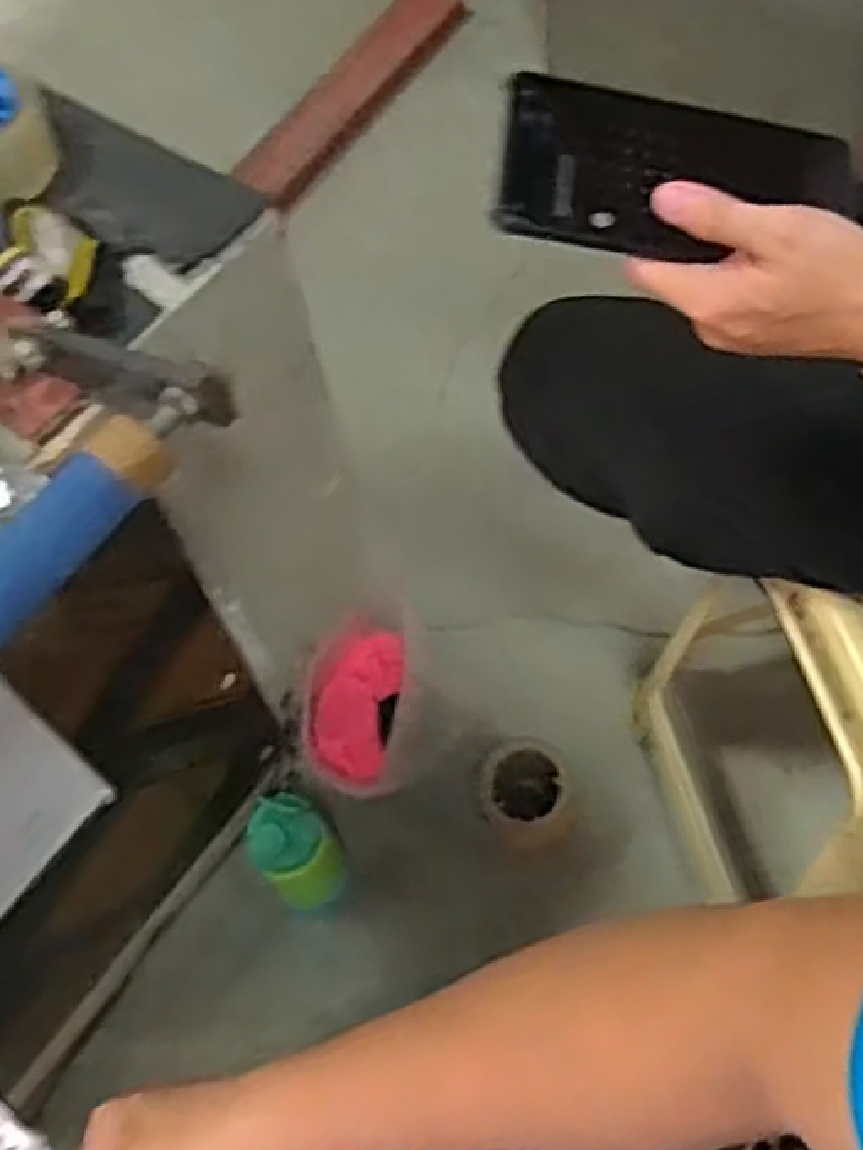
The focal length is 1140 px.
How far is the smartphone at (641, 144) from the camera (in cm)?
52.3
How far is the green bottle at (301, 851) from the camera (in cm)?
114.5
